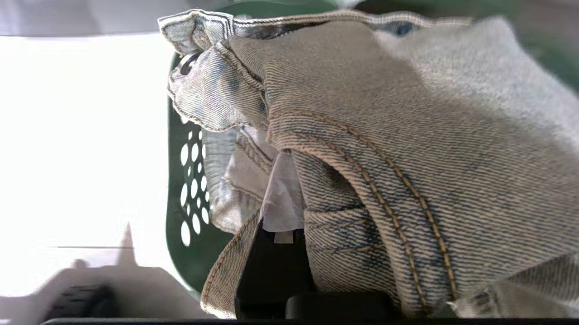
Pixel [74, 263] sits 55.1cm from the camera.
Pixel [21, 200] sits 53.5cm from the camera.
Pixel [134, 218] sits 55.1cm from the camera.
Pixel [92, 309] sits 50.4cm from the camera.
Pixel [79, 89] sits 52.6cm from the camera.
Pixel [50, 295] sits 55.3cm from the camera.
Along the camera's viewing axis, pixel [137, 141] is 54.0cm out.
